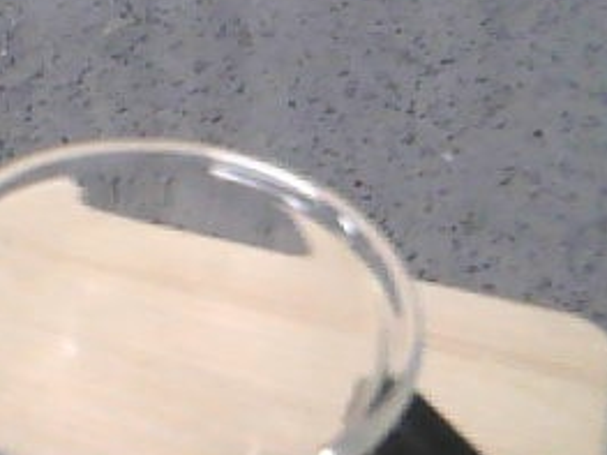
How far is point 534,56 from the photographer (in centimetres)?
30.6

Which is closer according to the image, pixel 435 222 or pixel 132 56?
pixel 435 222

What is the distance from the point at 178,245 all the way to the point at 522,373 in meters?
0.081

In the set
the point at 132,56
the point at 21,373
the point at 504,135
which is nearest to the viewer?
the point at 21,373

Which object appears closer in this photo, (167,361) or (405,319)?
(405,319)

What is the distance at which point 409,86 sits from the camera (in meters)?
0.292

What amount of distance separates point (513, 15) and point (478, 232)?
0.104 meters

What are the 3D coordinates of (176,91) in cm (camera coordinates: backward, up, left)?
(-28.9, 3.5, 3.3)

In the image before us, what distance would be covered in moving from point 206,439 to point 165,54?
0.185 meters

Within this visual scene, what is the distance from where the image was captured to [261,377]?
128 millimetres

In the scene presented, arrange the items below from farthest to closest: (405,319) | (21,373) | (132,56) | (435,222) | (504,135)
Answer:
1. (132,56)
2. (504,135)
3. (435,222)
4. (21,373)
5. (405,319)

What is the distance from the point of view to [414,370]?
0.374 feet

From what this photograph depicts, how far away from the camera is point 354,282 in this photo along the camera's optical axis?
0.115m

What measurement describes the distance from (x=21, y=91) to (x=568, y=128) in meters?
0.136

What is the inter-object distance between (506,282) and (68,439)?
11.4 centimetres

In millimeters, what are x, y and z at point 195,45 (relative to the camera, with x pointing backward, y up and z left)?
(-309, 50, 30)

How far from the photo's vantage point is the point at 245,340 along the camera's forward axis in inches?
5.04

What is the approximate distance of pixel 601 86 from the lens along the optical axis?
0.965 ft

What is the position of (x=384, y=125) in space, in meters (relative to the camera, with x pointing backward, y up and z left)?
(-0.277, 0.025, -0.019)

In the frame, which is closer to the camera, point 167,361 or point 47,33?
point 167,361

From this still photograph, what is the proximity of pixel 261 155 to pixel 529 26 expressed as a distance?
98 mm

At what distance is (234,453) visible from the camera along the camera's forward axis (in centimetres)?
13.2

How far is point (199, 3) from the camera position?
12.98 inches
